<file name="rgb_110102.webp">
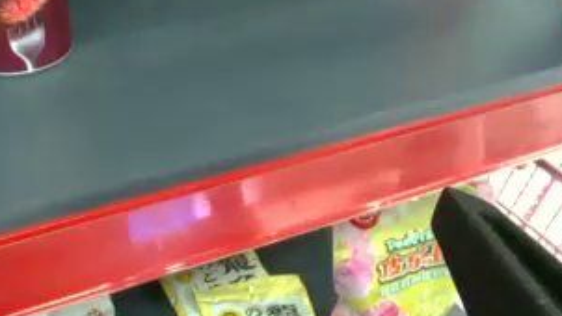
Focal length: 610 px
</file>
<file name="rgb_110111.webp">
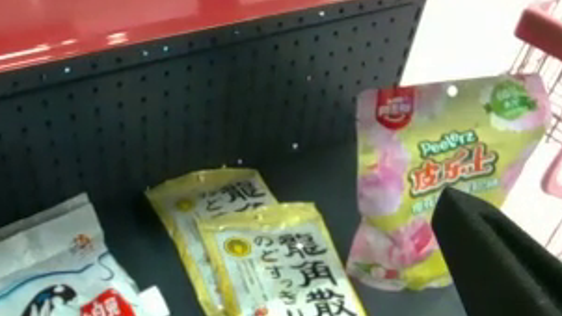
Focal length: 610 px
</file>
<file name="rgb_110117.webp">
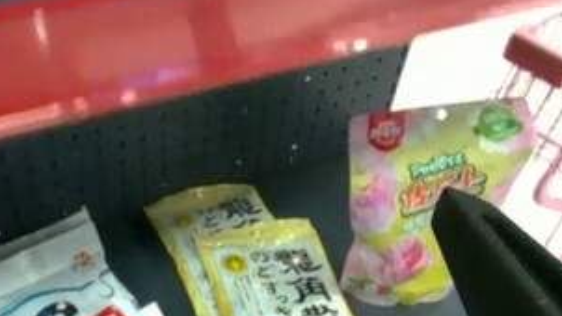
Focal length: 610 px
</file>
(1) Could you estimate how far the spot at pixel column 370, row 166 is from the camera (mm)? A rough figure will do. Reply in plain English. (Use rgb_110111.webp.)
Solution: I'd say 550 mm.
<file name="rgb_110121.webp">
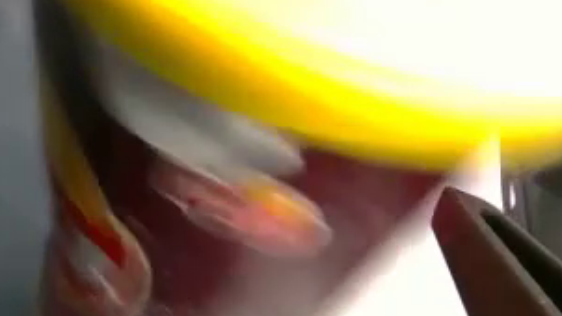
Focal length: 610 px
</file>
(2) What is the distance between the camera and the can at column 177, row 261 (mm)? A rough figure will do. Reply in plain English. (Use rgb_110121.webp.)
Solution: It's about 103 mm away.
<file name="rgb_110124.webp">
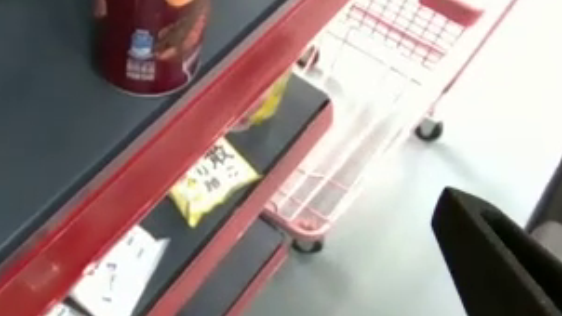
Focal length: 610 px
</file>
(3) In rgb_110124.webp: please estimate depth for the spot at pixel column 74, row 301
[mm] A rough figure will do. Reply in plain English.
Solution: That's 672 mm.
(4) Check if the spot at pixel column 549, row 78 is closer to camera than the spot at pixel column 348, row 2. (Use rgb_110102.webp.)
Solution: Yes.
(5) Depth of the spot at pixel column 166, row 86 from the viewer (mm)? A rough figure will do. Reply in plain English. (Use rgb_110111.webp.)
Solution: The camera is 617 mm from the spot at pixel column 166, row 86.
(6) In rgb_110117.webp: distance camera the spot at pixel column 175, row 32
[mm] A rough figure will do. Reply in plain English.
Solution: Approximately 215 mm.
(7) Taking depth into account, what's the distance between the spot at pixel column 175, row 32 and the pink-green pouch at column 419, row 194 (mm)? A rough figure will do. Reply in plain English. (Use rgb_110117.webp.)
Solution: Just about 408 mm.
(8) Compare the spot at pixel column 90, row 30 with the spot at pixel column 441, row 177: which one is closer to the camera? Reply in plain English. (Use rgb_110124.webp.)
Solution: The spot at pixel column 90, row 30 is closer.
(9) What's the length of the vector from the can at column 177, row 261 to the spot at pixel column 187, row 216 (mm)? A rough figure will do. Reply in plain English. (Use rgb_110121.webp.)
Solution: approx 13 mm
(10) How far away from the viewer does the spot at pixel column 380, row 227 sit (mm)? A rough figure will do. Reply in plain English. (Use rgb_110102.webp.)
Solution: 632 mm or so.
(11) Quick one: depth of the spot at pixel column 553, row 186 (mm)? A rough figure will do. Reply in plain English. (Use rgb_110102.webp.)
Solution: 683 mm from the camera.
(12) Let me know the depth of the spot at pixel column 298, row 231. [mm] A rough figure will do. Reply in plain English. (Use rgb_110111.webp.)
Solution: I'd say 635 mm.
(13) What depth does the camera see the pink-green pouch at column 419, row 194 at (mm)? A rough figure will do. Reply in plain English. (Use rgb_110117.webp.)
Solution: Estimated at 583 mm.
